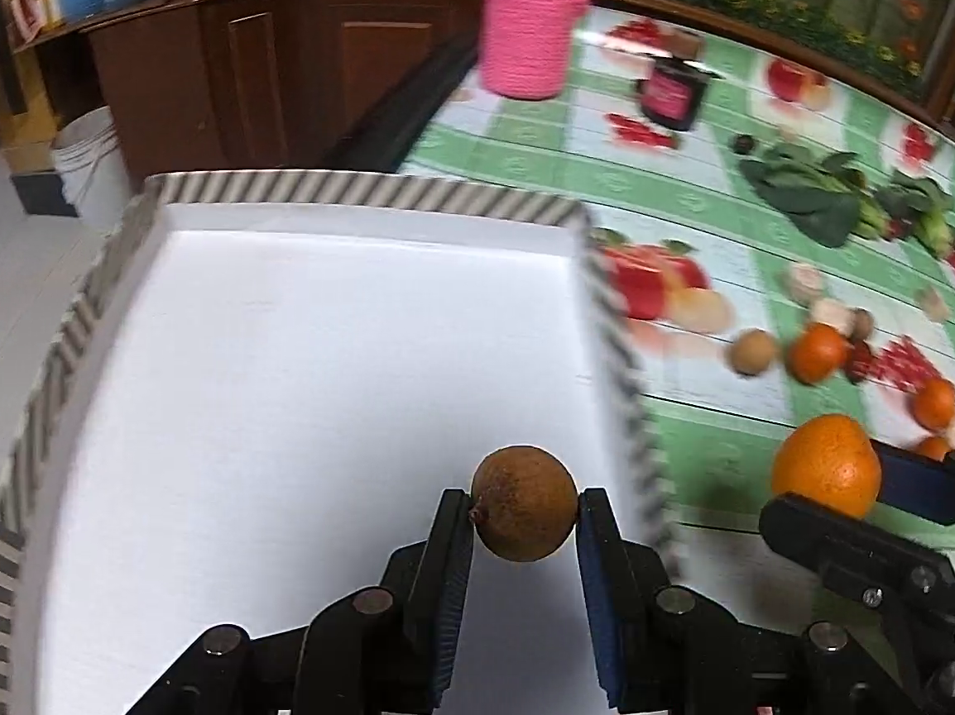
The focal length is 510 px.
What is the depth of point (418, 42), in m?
1.047
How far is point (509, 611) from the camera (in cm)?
15.5
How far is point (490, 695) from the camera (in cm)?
13.7
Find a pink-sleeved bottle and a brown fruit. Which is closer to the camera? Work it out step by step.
Pink-sleeved bottle: pixel (535, 0), depth ≈ 31.8 cm
Brown fruit: pixel (526, 500), depth ≈ 11.0 cm
Depths: 11.0 < 31.8
Closer to the camera: brown fruit
